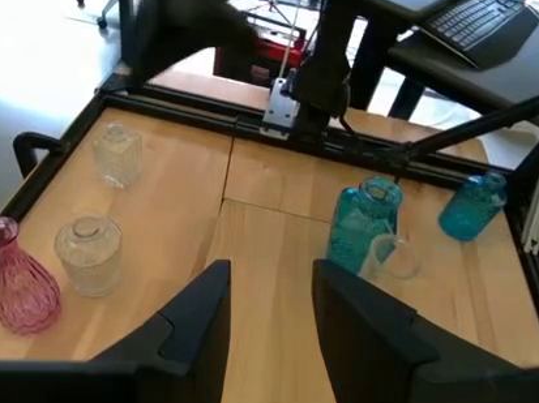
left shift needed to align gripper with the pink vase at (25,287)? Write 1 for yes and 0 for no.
1
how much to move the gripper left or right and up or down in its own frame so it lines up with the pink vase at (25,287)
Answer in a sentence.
The alignment correction needed for the pink vase at (25,287) in the gripper's frame is 22.2 cm to the left and 17.3 cm down.
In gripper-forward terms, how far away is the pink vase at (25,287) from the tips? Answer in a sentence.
The gripper's remaining advance to be level with the pink vase at (25,287) is 27.8 cm.
